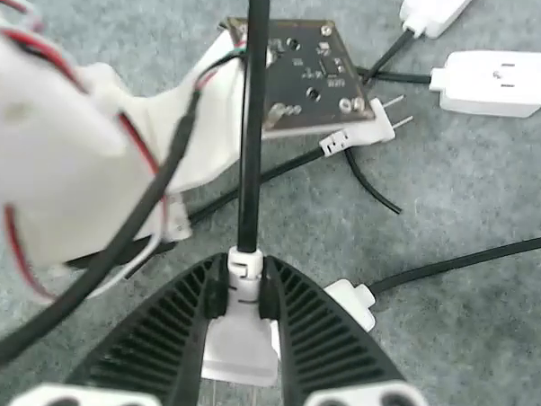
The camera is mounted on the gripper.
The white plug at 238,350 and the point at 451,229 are 150 mm apart.
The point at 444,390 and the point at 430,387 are 7 mm apart.
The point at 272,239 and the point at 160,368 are 149 mm apart.
